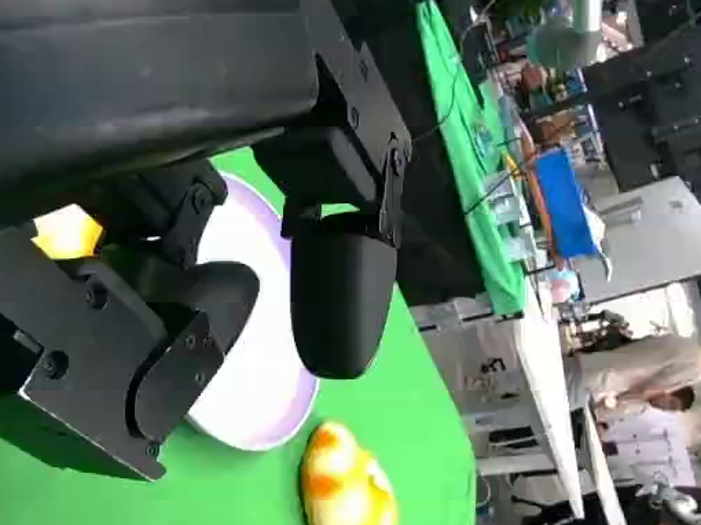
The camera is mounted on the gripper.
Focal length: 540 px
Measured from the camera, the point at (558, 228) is 1.24 m away.
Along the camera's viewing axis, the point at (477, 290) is 1.24 m out.
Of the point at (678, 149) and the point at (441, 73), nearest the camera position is the point at (441, 73).
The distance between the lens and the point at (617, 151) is 2.55 m.
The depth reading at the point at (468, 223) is 1.13 m.
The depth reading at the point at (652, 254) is 1.57 m.
